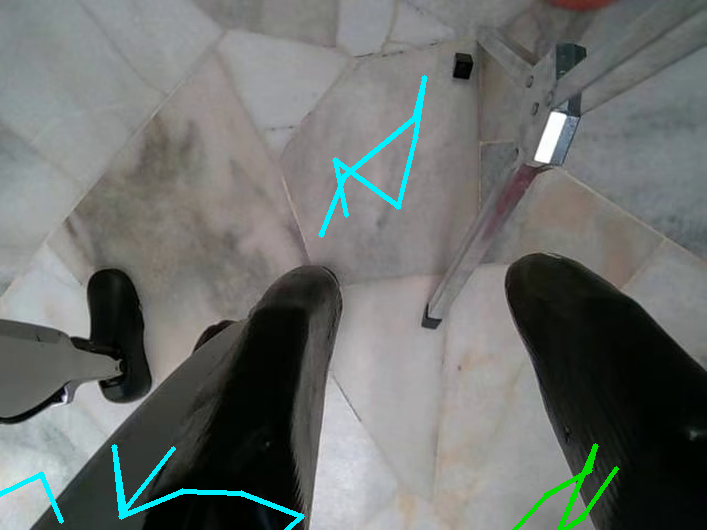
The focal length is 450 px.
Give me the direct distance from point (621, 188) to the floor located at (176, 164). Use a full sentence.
The vector from point (621, 188) to the floor located at (176, 164) has a length of 0.63 metres.
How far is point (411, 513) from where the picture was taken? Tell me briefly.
The photo places point (411, 513) at a depth of 0.67 metres.
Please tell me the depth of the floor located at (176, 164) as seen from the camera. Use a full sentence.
Looking through the camera, the floor located at (176, 164) is about 0.63 metres away.
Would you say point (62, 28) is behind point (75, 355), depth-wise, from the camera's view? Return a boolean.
True
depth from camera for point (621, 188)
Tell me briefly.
The distance between the lens and point (621, 188) is 0.62 metres.
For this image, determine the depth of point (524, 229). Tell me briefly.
Point (524, 229) has a depth from the camera of 0.63 metres.
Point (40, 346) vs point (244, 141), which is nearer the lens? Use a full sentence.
Of point (40, 346) and point (244, 141), the one in front from the camera's view is point (40, 346).
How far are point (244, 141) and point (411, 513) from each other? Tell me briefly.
The estimated distance from point (411, 513) to point (244, 141) is 0.60 metres.
